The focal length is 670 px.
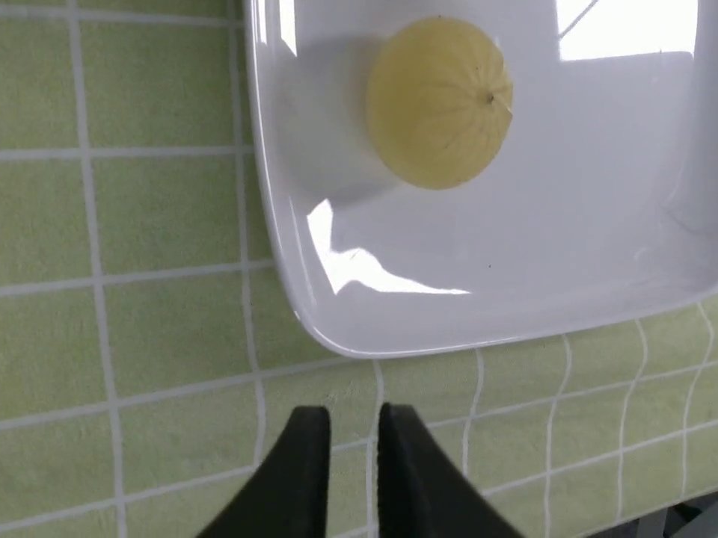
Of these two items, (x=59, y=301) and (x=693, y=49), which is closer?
(x=59, y=301)

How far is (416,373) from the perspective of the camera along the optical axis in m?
0.272

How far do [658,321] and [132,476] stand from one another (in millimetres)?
253

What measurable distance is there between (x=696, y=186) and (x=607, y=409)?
112mm

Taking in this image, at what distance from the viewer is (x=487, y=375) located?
0.290 m

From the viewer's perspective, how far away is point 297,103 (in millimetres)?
225

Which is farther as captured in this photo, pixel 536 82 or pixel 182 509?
pixel 536 82

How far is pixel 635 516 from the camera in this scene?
35.4 cm

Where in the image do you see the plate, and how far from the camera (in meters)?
(519, 299), 0.286 meters

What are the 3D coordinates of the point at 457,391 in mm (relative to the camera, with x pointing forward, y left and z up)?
(283, -41, -51)

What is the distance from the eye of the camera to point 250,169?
0.745 feet

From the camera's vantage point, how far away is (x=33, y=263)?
0.198 meters

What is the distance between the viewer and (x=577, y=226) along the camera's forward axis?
29.7 cm

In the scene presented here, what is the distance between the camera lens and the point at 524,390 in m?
0.301

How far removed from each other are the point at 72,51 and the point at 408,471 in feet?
0.542

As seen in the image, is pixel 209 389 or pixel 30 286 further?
pixel 209 389

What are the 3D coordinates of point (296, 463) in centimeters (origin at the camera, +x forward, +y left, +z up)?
(9.2, 0.9, -2.7)

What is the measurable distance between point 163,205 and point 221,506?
4.32 inches
